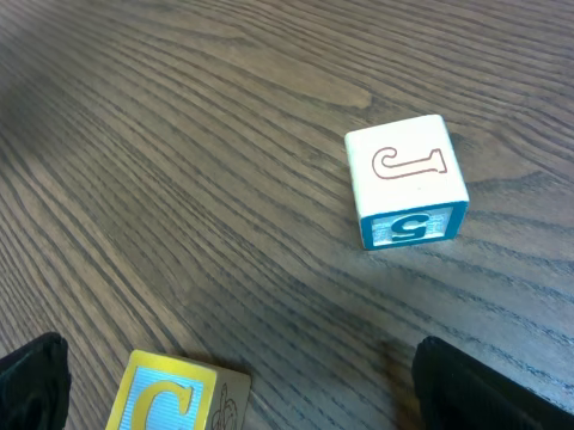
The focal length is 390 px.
Please estimate the fingertips' distance from the cube at pixel x=411, y=196. Give it in cm.

6.3 cm

